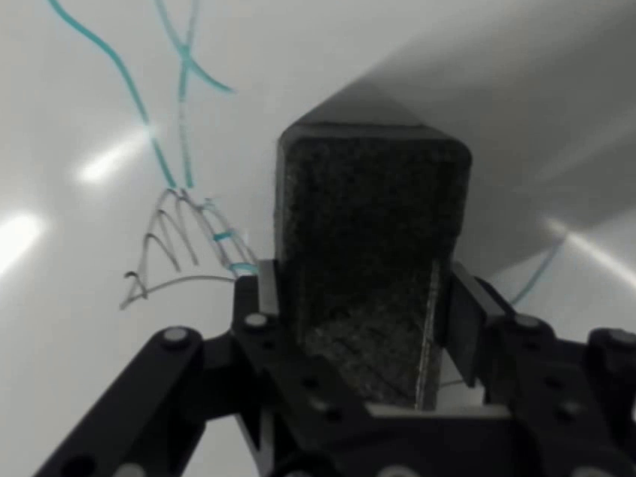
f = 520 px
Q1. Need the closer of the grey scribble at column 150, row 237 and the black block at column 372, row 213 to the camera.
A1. the black block

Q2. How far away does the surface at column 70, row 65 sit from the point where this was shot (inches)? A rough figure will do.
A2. 6 in

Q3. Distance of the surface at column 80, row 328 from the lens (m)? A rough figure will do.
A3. 0.18 m

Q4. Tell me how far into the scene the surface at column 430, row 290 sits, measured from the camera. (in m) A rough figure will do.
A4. 0.15 m

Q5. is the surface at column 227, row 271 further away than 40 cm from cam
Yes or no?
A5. no

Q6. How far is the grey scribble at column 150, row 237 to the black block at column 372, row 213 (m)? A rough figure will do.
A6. 0.08 m

